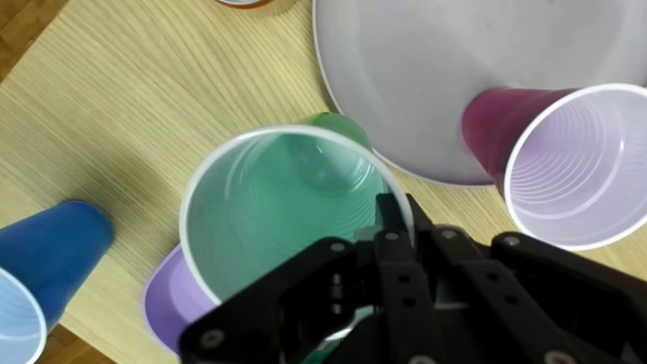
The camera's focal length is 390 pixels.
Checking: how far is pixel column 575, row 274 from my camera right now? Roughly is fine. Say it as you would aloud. ten centimetres
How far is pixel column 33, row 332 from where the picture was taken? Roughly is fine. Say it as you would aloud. twenty-eight centimetres
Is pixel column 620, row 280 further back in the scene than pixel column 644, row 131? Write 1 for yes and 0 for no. 0
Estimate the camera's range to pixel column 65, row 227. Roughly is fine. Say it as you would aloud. twenty-nine centimetres
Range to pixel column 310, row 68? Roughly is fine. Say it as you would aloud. thirty centimetres
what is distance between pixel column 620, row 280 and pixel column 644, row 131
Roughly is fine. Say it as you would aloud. sixteen centimetres
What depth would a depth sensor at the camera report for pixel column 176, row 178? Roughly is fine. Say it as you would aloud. thirty-three centimetres
